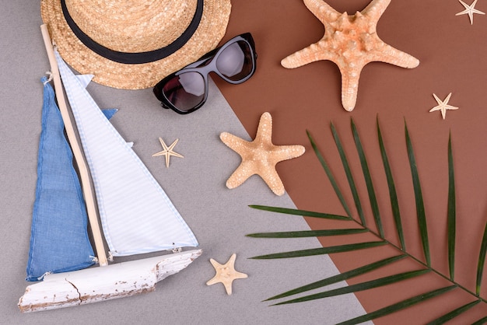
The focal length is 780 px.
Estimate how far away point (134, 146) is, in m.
1.056
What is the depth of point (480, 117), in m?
1.050
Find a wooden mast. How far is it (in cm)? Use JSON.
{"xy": [75, 152], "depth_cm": 103.7}
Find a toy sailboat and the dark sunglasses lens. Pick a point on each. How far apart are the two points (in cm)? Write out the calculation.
Toy sailboat: pixel (119, 218), depth ≈ 104.0 cm
Dark sunglasses lens: pixel (236, 61), depth ≈ 103.2 cm
Gap in the image plane ≈ 25.9 cm
Depth gap = 104.0 - 103.2 = 0.8 cm
Distance = √(gap in the image plane² + depth gap²) = √(25.9² + 0.8²) = 25.9 cm
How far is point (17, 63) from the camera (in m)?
1.055
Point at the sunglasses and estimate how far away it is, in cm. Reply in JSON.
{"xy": [197, 73], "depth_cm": 101.8}
